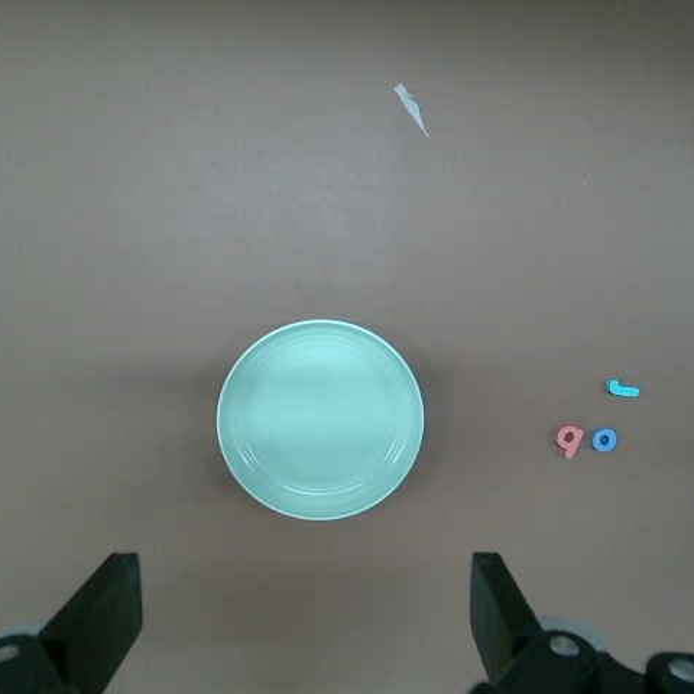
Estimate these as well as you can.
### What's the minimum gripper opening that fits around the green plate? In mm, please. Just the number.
197

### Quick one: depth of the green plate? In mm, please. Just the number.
559

